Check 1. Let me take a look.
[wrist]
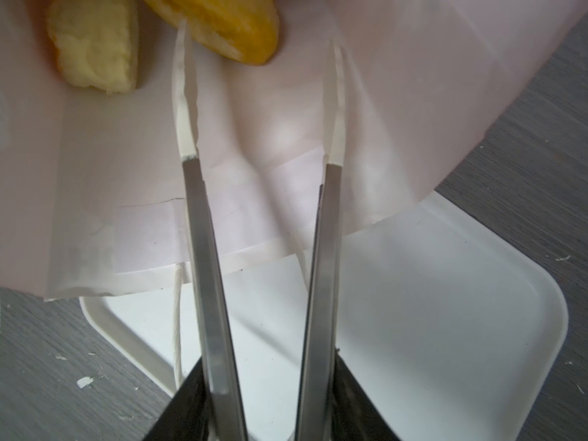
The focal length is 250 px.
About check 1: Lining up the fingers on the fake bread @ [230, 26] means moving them 2.0 cm left and 11.9 cm up.
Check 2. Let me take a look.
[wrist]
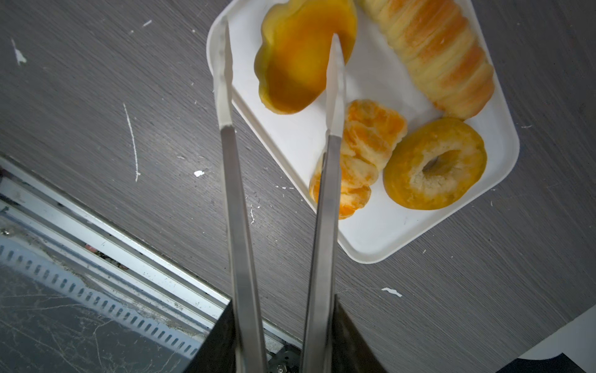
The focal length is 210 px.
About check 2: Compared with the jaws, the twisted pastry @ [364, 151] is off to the right.
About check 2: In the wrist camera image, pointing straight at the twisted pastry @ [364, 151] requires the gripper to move up.
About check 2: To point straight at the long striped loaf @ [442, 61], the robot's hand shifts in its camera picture up.
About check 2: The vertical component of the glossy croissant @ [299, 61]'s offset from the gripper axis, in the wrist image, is 9.7 cm up.
